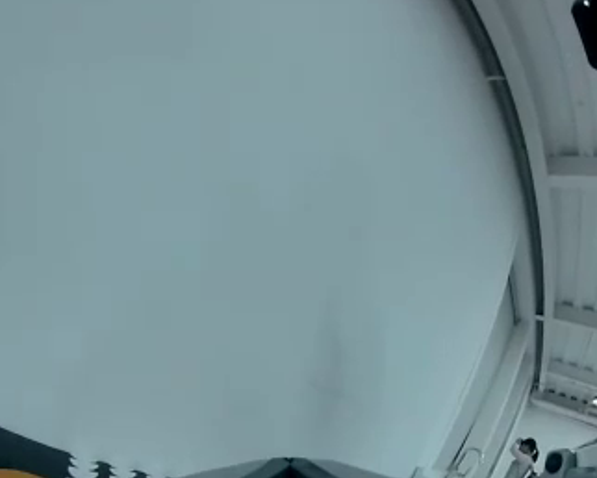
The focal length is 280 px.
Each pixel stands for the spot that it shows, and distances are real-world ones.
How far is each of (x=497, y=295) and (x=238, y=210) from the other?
5.377ft

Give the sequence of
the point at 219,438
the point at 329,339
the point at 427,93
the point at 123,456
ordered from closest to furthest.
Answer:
1. the point at 123,456
2. the point at 219,438
3. the point at 329,339
4. the point at 427,93

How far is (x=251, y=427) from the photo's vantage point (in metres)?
0.466

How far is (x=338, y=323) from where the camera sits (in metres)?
0.626

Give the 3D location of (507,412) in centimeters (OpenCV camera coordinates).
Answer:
(269.7, 197.0, 258.5)

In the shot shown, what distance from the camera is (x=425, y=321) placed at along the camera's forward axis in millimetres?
885

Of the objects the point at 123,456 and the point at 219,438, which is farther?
the point at 219,438

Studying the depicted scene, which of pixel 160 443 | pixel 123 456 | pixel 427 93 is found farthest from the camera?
pixel 427 93

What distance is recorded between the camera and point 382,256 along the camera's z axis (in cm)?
73.4

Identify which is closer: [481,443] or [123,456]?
[123,456]

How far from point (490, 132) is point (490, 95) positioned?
261 millimetres

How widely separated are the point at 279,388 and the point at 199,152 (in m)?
0.468

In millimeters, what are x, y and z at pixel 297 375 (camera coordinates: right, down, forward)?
(0, 289, 547)

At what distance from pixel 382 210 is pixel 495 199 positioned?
1040 mm

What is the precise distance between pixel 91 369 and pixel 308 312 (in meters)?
0.416

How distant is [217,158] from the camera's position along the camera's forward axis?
0.471 metres

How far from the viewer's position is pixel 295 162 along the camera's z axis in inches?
22.36

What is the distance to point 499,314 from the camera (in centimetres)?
217.9

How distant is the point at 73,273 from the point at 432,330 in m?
1.046

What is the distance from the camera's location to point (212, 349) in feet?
1.437

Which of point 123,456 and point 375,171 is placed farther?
point 375,171

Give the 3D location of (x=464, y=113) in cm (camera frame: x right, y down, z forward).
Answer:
(68.9, -56.4, 112.3)

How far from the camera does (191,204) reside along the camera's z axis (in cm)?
43.9
